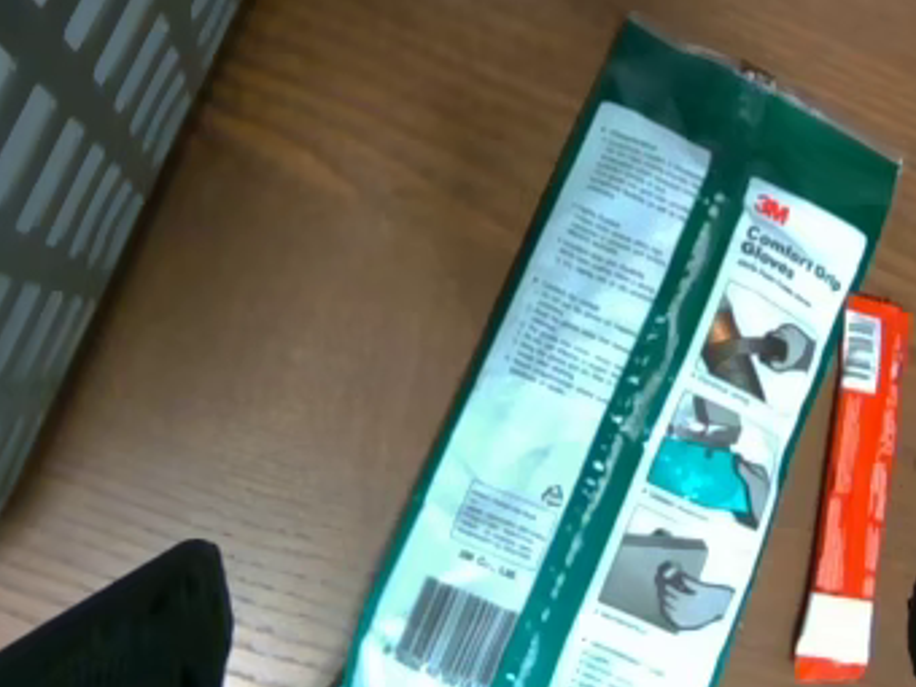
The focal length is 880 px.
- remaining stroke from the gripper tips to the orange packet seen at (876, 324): 26 centimeters.
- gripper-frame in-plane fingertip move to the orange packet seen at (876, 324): Right by 13 centimeters, down by 11 centimeters.
